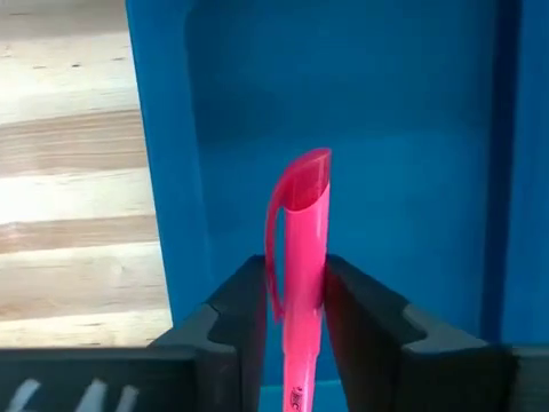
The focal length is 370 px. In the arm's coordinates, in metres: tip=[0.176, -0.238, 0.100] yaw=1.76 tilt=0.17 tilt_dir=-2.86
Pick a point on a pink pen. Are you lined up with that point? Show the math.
Pink pen: at (300, 258)
Where the gripper would land: (298, 269)
Offset right in the image: about -0.001 m
Offset up in the image: about 0.007 m
Image right, in the arm's axes = (cos(yaw), sin(yaw)) = (cos(1.76), sin(1.76)) = (-0.188, 0.982)
Image up, in the arm's axes = (-sin(yaw), cos(yaw)) = (-0.982, -0.188)
Move = offset right * image right + offset up * image up = -0.001 * (-0.188, 0.982) + 0.007 * (-0.982, -0.188) = (-0.007, -0.002) m
Goal = tip + move = (0.176, -0.238) + (-0.007, -0.002) = (0.169, -0.240) m
Length of the move = sqrt((-0.007)^2 + (-0.002)^2) = 0.007 m
Lined up (within 0.02 m)? 0.007 < 0.02, so yes
